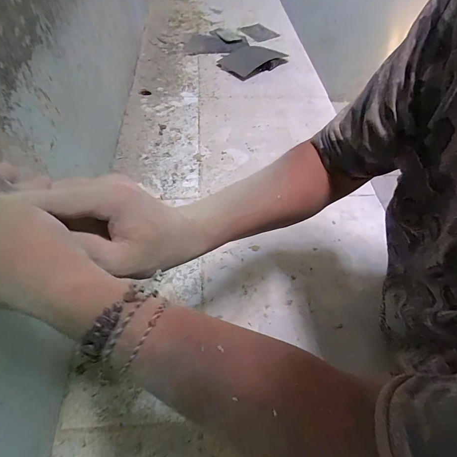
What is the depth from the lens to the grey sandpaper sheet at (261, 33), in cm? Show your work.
Edges: (237, 29), (279, 36)
Real size across the line of sight ~ 17.0 cm
Size in the image = sqrt((279 - 237)**2 + (36 - 29)**2) = 43 px
Focal length ~ 280 px
Distance = focal length * real size / size in the image = 280 * 17.0 / 43 = 110.7 cm
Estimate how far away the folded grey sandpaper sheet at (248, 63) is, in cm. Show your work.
Edges: (217, 65), (287, 55)
Real size across the line of sight ~ 23.8 cm
Size in the image = sqrt((287 - 217)**2 + (65 - 55)**2) = 71 px
Distance = focal length * real size / size in the image = 280 * 23.8 / 71 = 93.9 cm
